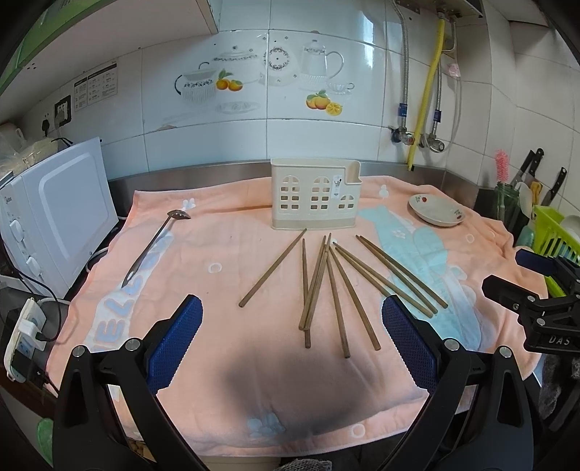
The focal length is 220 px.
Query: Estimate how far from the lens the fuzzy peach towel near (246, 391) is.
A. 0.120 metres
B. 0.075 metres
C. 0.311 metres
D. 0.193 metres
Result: D
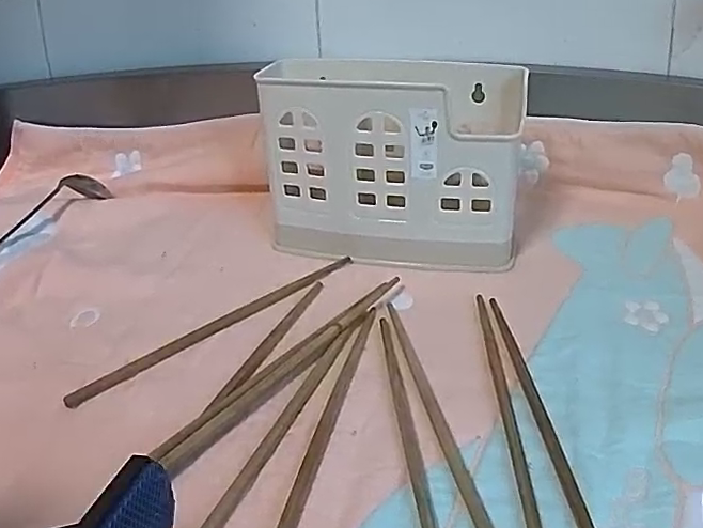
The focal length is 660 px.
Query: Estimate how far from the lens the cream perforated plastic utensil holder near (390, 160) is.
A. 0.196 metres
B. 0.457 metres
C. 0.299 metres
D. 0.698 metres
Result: B
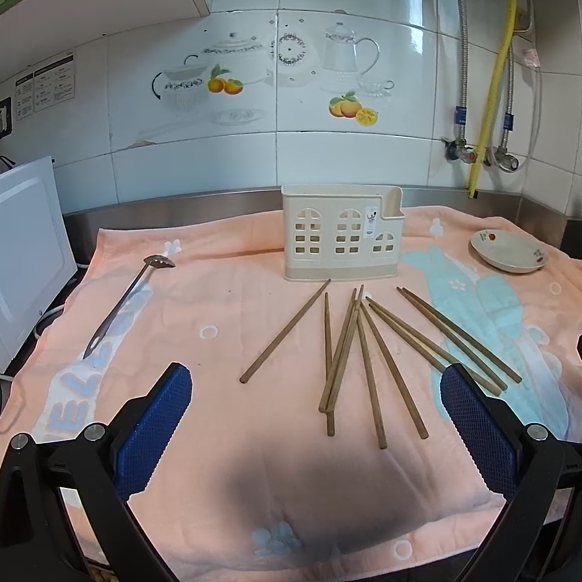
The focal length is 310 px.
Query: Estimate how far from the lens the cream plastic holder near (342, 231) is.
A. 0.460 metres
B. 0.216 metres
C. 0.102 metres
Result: A
